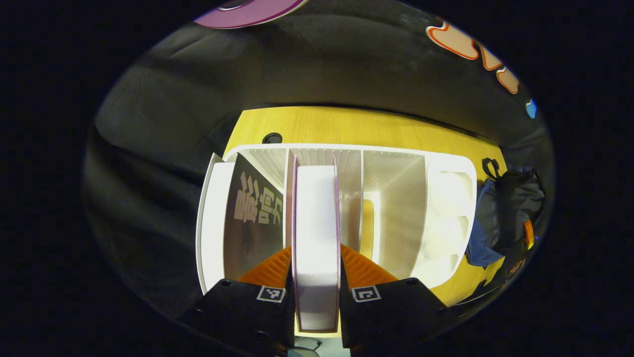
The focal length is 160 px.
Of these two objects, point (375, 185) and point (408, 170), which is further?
point (375, 185)

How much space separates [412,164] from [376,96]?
0.785 ft

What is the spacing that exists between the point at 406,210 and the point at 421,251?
75 mm

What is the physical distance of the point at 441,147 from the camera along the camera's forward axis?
1.198 feet

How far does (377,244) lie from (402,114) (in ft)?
1.374

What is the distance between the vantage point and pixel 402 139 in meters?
0.374

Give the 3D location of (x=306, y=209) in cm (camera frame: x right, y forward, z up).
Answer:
(-0.8, 12.4, -2.4)

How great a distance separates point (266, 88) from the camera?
0.307m

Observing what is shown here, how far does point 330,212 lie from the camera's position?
12.2 centimetres

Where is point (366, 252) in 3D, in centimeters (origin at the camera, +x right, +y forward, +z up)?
(10.4, 29.1, -16.5)

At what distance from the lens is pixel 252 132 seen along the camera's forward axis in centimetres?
38.2

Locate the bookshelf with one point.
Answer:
(446, 208)

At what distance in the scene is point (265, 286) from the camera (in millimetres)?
69

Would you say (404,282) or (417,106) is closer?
(404,282)

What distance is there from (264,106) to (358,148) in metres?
0.363

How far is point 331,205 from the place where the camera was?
0.125 metres

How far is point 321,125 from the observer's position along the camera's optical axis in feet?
1.261

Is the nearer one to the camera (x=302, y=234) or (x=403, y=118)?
(x=302, y=234)
